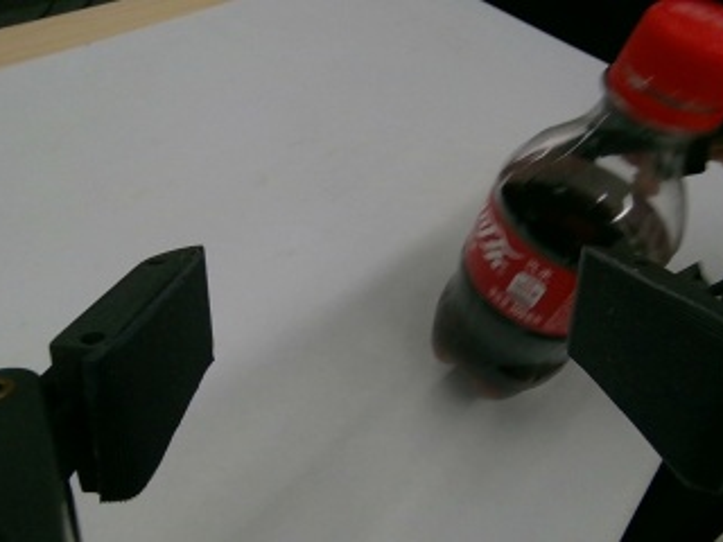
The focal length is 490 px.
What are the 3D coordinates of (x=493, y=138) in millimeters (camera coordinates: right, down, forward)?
(105, -105, 390)

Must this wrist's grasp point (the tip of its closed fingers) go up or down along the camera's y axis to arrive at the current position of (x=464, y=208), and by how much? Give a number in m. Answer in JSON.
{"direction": "up", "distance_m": 0.050}

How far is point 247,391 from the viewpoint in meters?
0.235

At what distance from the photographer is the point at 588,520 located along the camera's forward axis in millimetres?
222

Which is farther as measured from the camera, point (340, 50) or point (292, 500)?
point (340, 50)

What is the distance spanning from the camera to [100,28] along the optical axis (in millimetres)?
414

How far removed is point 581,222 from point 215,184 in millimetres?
233

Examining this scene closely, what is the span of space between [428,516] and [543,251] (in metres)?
0.129

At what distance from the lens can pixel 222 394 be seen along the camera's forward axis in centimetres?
23.3

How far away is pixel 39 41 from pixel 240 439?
1.213 ft

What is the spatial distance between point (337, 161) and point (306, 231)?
0.071m

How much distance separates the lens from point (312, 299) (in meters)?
0.273

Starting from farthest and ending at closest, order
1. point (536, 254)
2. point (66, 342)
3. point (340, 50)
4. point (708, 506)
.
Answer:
point (340, 50), point (708, 506), point (536, 254), point (66, 342)

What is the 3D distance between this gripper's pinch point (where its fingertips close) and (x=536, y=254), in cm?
7.0

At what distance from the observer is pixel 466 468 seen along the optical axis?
8.97 inches

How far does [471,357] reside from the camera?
20.4 centimetres

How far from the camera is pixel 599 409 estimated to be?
257 millimetres

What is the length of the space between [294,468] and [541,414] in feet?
0.416

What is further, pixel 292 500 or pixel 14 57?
pixel 14 57

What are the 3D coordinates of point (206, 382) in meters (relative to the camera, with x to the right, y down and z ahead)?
(-0.074, 0.054, 0.235)

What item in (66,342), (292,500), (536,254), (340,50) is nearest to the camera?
(66,342)

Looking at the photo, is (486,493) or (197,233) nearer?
(486,493)

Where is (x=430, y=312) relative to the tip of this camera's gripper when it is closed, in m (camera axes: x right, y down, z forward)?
(0.030, 0.016, 0.166)

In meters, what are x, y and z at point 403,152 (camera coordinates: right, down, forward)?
(0.031, -0.088, 0.363)

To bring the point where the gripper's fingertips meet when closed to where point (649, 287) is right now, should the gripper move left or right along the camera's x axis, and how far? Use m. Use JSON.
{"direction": "right", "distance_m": 0.039}

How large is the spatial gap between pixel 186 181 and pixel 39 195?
84 millimetres

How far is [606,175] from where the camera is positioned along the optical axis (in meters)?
0.154
